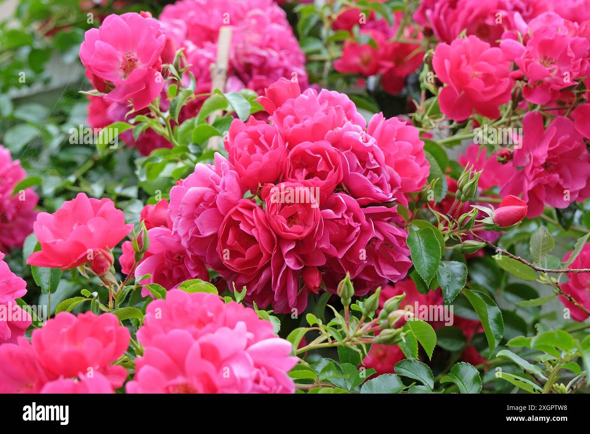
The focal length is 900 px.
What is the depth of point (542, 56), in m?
0.660
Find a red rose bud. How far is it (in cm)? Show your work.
Location: (509, 211)
Endpoints: (495, 223), (524, 200)
Size in the image = sqrt((524 - 495)^2 + (223 - 200)^2) = 37 px
True size: about 2.4 cm
Depth = focal length * true size / size in the image = 900 * 2.4 / 37 = 58.4 cm
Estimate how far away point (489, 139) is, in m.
0.705
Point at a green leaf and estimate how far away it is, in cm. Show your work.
Location: (487, 316)
Endpoints: (475, 291), (499, 342)
Size in the image = sqrt((499 - 475)^2 + (342 - 291)^2) = 56 px
True size: about 3.9 cm
Depth = focal length * true size / size in the image = 900 * 3.9 / 56 = 62.7 cm
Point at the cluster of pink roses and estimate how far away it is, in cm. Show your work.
Location: (303, 199)
Endpoints: (152, 229), (424, 154)
Size in the image = sqrt((424 - 152)^2 + (229 - 154)^2) = 282 px
True size: about 17.5 cm
Depth = focal length * true size / size in the image = 900 * 17.5 / 282 = 55.9 cm
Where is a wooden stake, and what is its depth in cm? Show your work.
Location: (220, 74)
Endpoints: (212, 149), (224, 26)
Size in the image = sqrt((224 - 212)^2 + (149 - 26)^2) = 124 px
True size: about 11.4 cm
Depth = focal length * true size / size in the image = 900 * 11.4 / 124 = 82.7 cm
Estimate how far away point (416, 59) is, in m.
0.920
